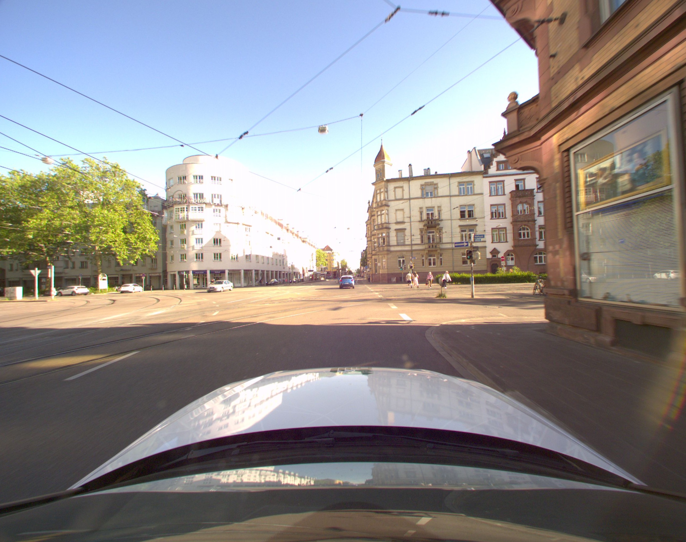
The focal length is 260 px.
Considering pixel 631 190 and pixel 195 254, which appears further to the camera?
pixel 195 254

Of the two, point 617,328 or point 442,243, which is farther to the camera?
point 442,243

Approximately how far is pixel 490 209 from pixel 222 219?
47185 millimetres

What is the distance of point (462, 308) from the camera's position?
1137cm

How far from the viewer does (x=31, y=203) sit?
122 feet

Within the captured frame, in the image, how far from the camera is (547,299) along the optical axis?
19.3 ft

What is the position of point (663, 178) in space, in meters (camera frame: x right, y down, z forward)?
(4.59, -1.30, 3.73)

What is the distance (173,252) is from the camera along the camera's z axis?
156 feet

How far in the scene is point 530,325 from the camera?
6982mm

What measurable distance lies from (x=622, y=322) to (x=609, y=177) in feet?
8.18

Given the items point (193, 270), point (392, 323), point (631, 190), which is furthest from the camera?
point (193, 270)

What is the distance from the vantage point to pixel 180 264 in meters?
47.0

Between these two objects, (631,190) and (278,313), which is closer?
(631,190)

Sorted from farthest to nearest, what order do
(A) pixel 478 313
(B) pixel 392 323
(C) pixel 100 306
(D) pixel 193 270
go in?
(D) pixel 193 270 > (C) pixel 100 306 > (A) pixel 478 313 > (B) pixel 392 323

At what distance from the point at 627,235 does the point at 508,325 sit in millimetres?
3442

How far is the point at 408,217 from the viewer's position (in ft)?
144

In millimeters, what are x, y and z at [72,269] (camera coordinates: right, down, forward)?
(-60684, 3, 56640)

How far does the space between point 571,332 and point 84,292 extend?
5678cm

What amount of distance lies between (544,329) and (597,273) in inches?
67.3

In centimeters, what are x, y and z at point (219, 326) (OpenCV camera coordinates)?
(-408, 179, 817)

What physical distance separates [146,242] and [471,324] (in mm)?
54799

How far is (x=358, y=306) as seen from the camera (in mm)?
12430

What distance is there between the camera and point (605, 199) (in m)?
4.64
